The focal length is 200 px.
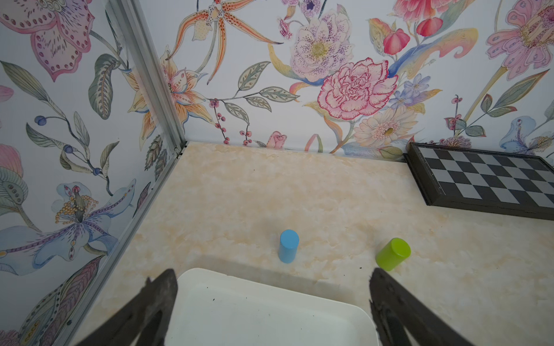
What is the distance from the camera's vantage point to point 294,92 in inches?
17.45

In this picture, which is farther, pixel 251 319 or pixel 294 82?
pixel 294 82

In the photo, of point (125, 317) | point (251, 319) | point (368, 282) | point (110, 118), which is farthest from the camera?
point (110, 118)

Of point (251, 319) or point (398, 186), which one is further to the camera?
point (398, 186)

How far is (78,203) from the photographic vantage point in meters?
0.312

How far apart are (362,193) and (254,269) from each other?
27.8 cm

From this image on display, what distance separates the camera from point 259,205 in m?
0.411

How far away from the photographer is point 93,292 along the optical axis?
340mm

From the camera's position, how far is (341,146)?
0.536m

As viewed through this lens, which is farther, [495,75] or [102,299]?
[495,75]

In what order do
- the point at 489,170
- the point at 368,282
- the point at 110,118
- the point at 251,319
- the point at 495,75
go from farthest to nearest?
the point at 489,170 → the point at 495,75 → the point at 110,118 → the point at 368,282 → the point at 251,319

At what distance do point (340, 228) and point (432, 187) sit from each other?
0.222m

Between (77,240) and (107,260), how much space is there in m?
0.078

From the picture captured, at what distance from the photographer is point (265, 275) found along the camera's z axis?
1.062 feet

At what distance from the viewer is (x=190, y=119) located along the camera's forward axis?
520mm

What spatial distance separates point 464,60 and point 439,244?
1.077 ft

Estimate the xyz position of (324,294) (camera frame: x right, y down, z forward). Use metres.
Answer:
(0.073, 0.177, 0.310)

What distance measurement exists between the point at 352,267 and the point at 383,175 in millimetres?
242

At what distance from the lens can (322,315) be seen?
0.289m

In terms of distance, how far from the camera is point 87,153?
31.7cm

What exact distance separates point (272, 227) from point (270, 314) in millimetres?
131

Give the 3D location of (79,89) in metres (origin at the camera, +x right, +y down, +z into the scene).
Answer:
(-0.302, -0.120, 0.294)

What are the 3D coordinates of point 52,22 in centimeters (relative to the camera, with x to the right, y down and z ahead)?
(-29.6, -18.6, 25.1)
